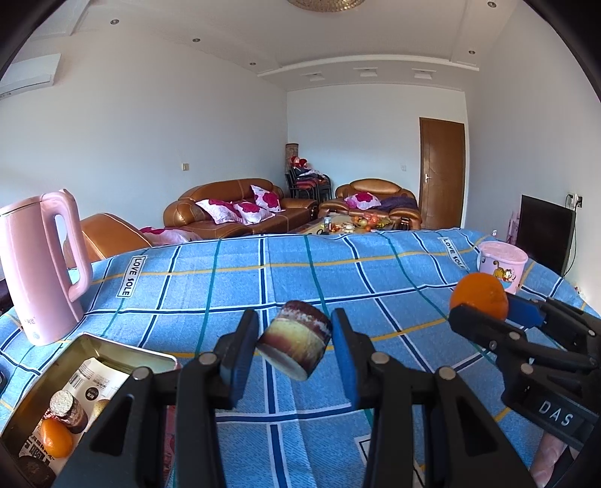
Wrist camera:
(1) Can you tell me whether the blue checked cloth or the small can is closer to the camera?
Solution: the small can
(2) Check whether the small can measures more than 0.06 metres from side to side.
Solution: no
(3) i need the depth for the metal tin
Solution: 0.157 metres
